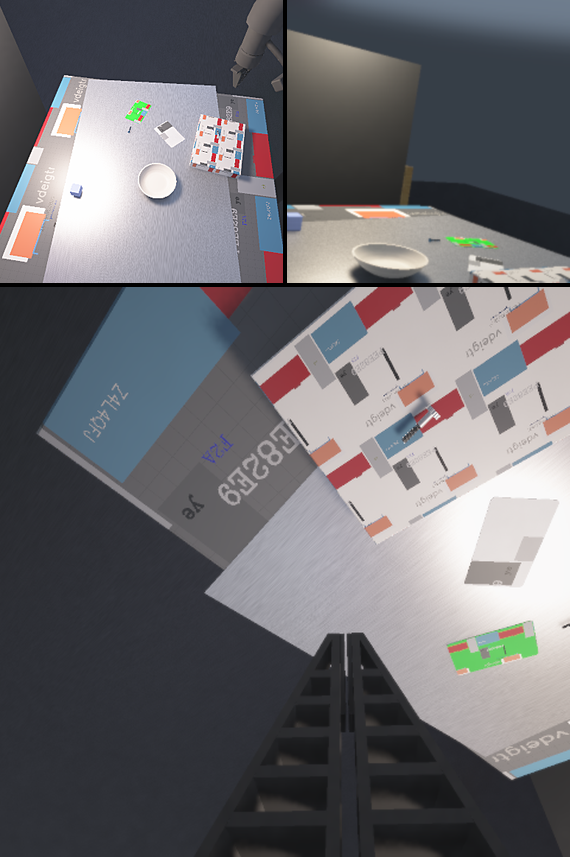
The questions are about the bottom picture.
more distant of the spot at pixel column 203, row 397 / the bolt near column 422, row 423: The spot at pixel column 203, row 397.
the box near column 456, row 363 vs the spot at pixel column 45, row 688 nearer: The box near column 456, row 363.
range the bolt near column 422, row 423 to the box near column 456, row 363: 35 millimeters.
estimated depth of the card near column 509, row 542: 275 millimeters.
